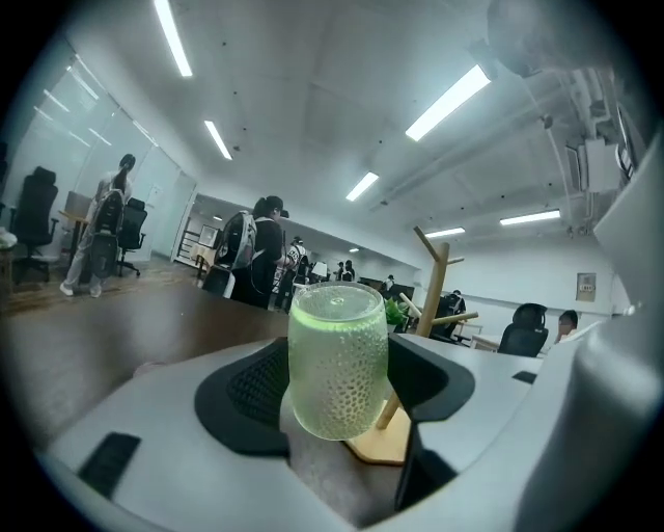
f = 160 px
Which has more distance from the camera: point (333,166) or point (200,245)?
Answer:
point (333,166)
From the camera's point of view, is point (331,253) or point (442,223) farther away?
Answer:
point (331,253)
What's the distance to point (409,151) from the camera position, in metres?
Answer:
2.54 m
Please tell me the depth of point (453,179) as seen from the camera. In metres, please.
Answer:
2.64 m
